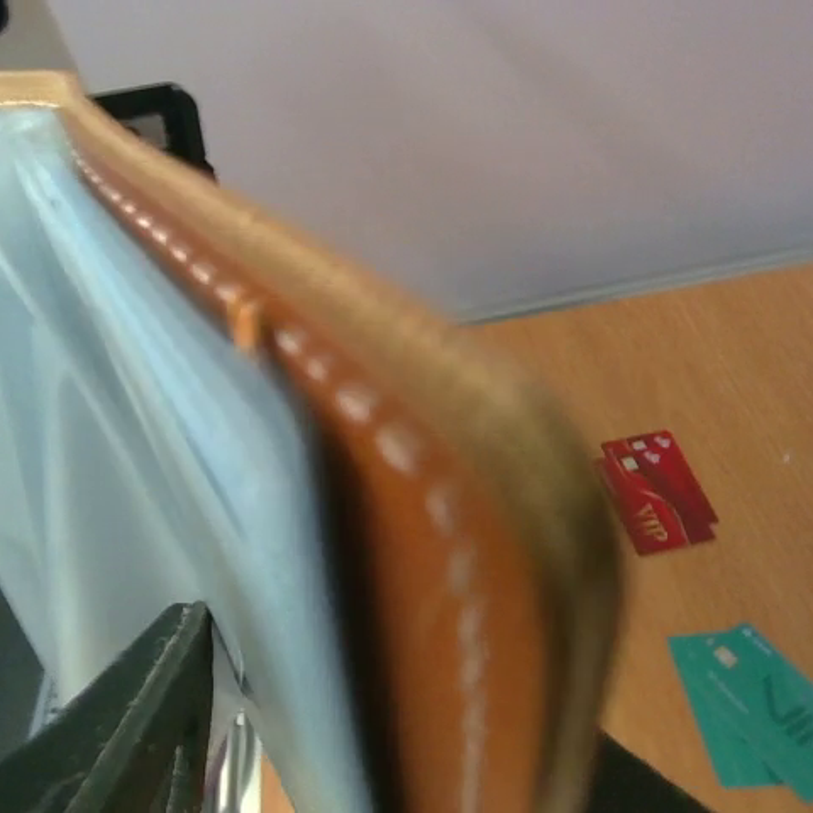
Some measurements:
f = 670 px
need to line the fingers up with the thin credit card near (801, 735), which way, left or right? right
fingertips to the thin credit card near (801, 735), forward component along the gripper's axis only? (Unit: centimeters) ~18.1 centimeters
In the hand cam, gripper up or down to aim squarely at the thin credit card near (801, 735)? down
